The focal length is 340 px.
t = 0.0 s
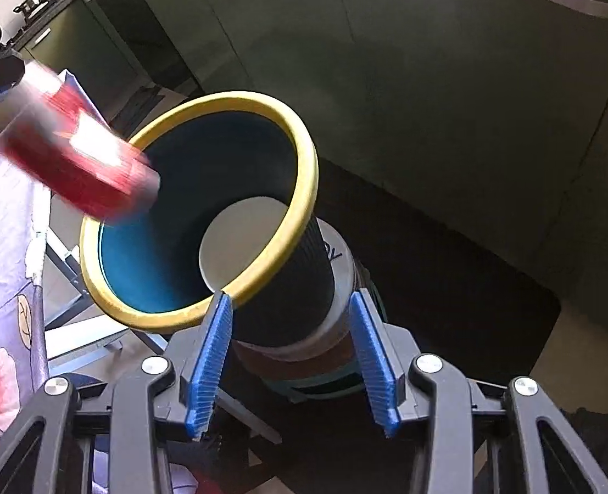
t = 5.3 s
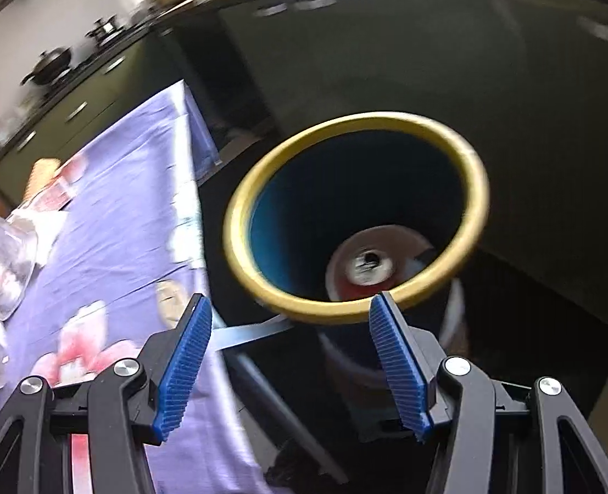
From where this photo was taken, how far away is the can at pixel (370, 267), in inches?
15.5
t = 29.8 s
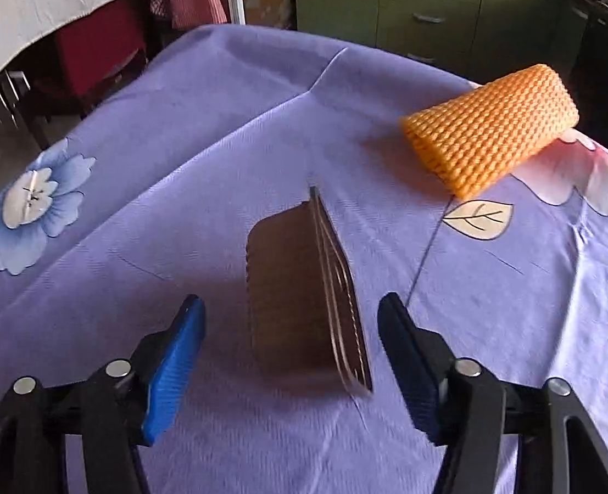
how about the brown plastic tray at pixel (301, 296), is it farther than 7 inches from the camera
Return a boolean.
false
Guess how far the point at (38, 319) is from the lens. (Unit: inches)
5.6
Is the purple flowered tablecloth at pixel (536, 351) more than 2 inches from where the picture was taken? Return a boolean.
true
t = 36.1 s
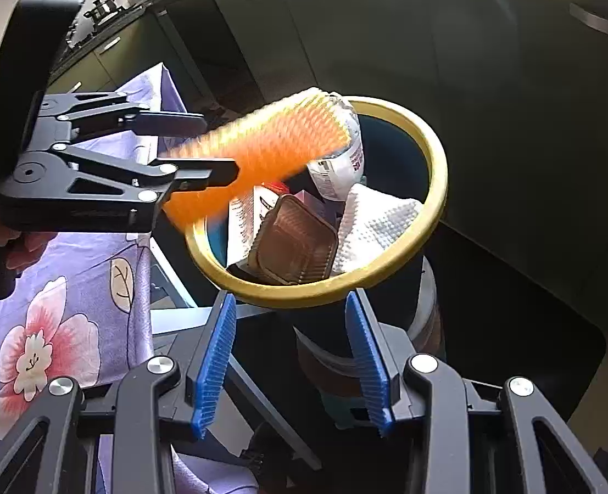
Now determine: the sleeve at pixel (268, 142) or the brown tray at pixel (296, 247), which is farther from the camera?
brown tray
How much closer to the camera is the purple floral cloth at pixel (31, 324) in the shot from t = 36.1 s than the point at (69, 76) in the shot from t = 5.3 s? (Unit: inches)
46.7
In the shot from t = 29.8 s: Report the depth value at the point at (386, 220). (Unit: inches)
7.0
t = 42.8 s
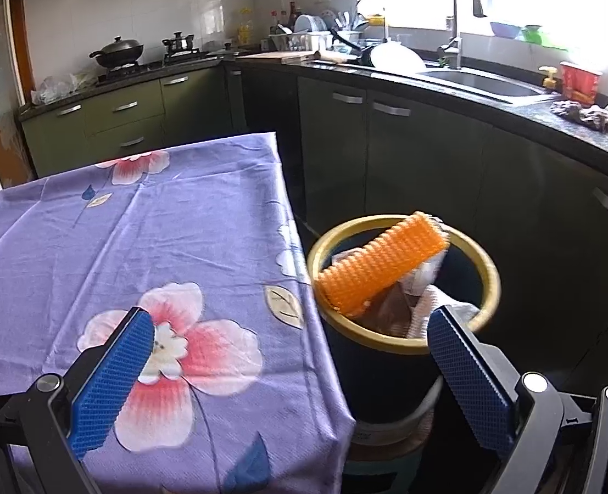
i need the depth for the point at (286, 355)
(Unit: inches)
9.8
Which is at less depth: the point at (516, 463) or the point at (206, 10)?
point at (516, 463)
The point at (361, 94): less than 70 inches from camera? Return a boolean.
true
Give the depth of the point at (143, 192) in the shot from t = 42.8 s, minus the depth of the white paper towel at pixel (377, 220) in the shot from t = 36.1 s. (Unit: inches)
8.7
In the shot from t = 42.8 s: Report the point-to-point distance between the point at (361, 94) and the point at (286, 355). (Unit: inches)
32.5
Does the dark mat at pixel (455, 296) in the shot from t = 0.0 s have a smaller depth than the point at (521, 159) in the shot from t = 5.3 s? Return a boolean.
false
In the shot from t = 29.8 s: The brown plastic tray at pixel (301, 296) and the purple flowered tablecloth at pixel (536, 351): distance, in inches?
4.9
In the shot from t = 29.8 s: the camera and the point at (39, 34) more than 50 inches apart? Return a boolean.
false
